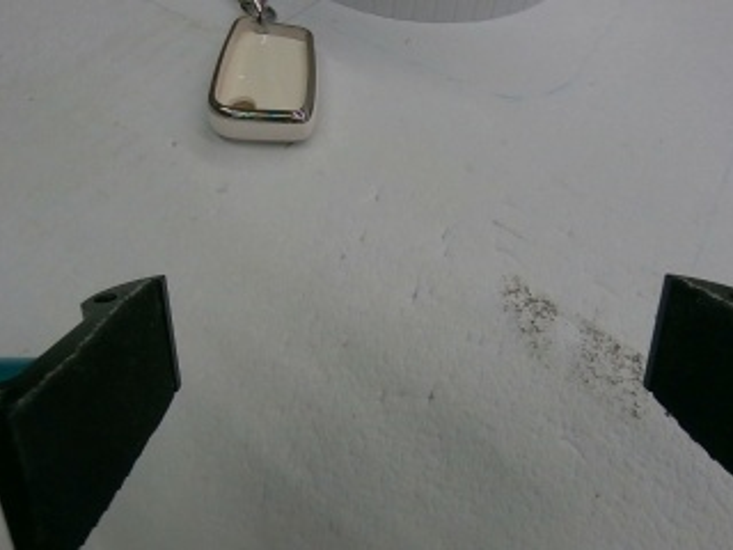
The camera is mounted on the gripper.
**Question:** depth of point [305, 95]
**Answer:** Looks like 18.8 cm.

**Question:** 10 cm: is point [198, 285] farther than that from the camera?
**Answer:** yes

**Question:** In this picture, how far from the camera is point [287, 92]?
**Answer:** 19.2 cm or so.

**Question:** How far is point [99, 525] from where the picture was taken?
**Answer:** It's 11.7 cm away.

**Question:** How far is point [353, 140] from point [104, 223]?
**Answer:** Close to 9.5 cm.

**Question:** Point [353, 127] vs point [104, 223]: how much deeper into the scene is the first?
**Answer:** Close to 3.3 cm.

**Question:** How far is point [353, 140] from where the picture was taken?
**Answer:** That's 19.5 cm.

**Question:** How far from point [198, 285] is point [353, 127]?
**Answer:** ~9.0 cm

